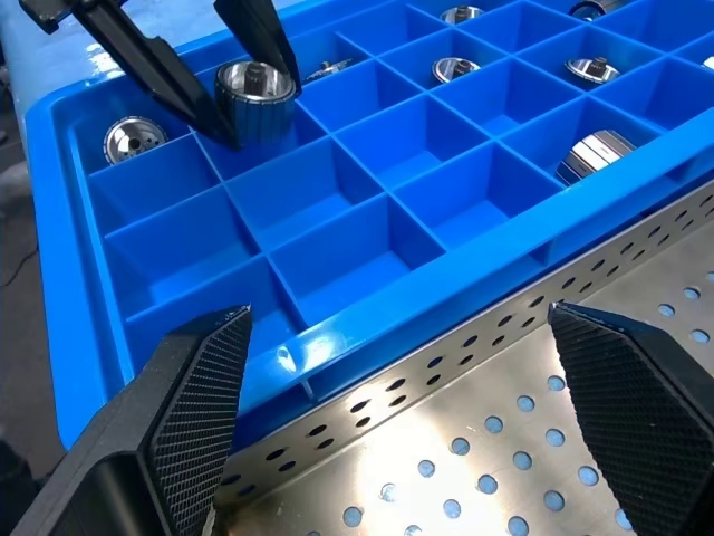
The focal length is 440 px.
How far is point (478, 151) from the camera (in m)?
0.200
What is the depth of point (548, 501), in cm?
15.5
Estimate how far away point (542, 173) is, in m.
0.186
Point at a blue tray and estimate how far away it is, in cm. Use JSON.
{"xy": [460, 172], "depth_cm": 20.4}
